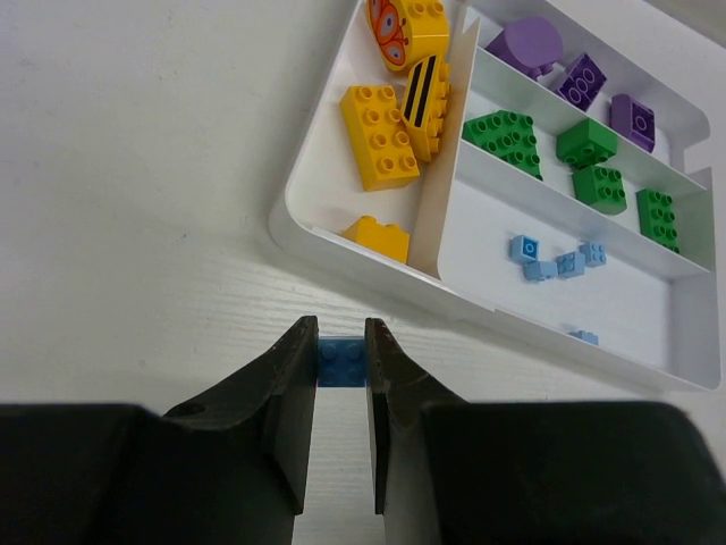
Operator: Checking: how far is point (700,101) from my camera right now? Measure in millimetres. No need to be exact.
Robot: about 487 mm
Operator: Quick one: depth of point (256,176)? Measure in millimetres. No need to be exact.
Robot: about 260 mm
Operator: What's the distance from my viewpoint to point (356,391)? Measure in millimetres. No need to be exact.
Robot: about 257 mm
